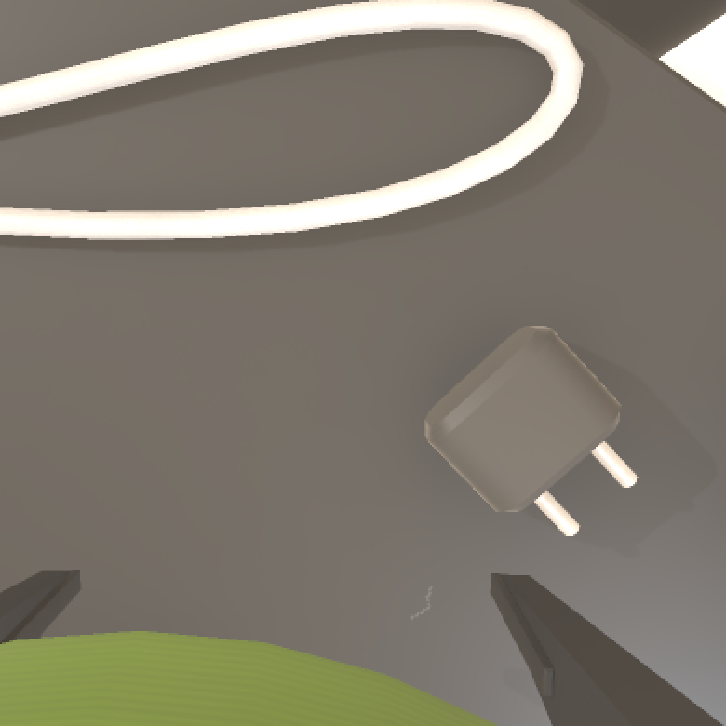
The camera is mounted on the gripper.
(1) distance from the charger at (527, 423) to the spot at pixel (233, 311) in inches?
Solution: 3.2
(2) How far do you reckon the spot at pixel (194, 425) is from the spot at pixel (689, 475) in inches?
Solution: 5.3
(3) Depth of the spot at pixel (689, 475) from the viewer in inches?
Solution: 8.1
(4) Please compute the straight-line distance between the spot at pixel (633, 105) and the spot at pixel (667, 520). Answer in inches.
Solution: 4.3
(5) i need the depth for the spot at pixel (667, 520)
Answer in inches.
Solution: 8.2
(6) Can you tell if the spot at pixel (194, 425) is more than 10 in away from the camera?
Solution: No.
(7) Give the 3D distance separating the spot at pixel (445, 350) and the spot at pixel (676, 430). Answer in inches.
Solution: 2.6
